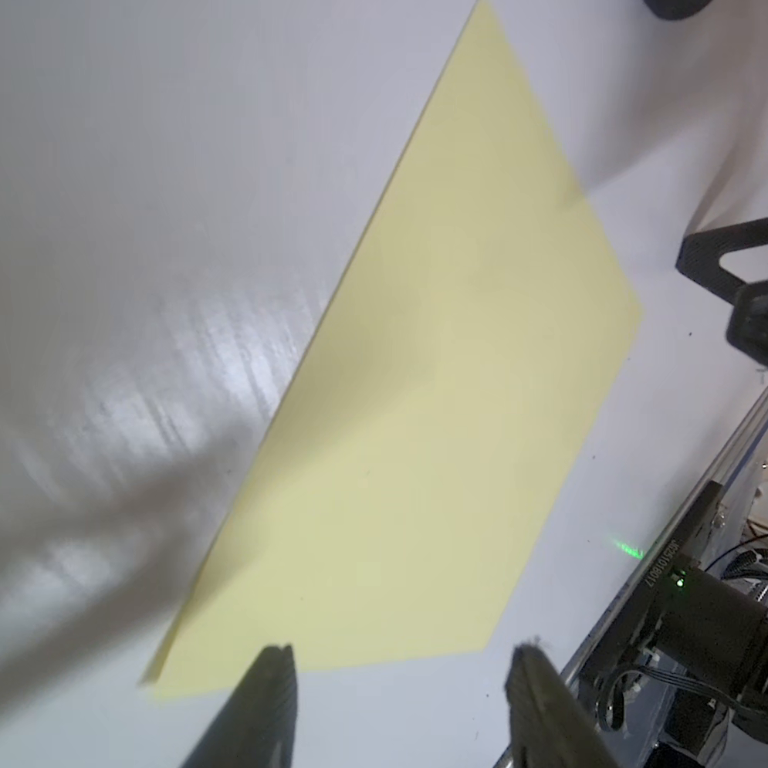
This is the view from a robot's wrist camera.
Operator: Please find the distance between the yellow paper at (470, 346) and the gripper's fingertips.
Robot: 3in.
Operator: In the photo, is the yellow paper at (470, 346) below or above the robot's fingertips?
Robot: Above.
